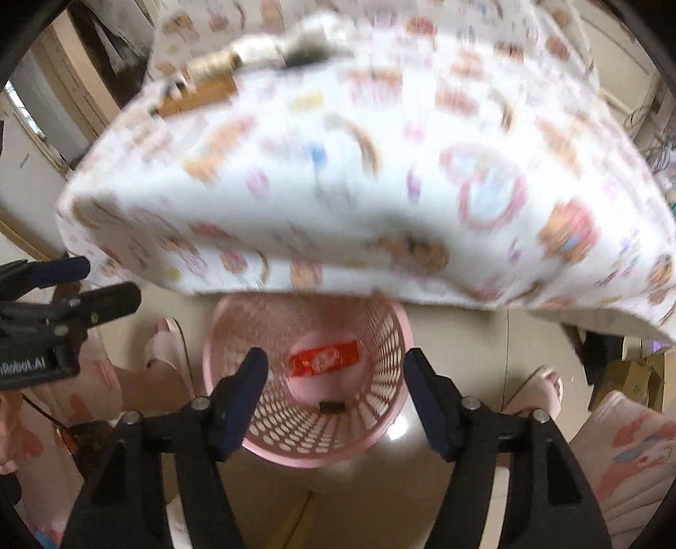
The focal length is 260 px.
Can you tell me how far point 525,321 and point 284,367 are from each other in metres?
0.504

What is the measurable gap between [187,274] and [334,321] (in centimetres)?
29.5

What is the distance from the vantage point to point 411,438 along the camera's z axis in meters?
0.391

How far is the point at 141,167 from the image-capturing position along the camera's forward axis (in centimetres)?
10.4

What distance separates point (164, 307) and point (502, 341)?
778mm

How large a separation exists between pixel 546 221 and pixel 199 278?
0.753 ft

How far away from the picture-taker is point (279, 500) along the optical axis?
0.360 m

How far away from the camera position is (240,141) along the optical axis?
3.68 inches

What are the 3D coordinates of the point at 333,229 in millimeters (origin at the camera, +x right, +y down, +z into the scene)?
(-1, -21, 95)

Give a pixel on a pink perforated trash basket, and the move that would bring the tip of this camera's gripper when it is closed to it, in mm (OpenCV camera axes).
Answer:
(393, 338), offset (67, 26, 168)

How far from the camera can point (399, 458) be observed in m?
0.378

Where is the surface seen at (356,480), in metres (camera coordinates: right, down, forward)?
(0.037, 0.353, 0.370)

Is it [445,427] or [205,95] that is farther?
[205,95]

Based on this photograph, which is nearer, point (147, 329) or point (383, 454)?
point (383, 454)

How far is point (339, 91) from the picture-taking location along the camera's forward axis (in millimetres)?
103

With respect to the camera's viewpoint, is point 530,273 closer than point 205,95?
Yes

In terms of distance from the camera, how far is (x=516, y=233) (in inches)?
2.87

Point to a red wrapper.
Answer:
(323,359)

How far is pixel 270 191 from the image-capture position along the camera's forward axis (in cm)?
8.7
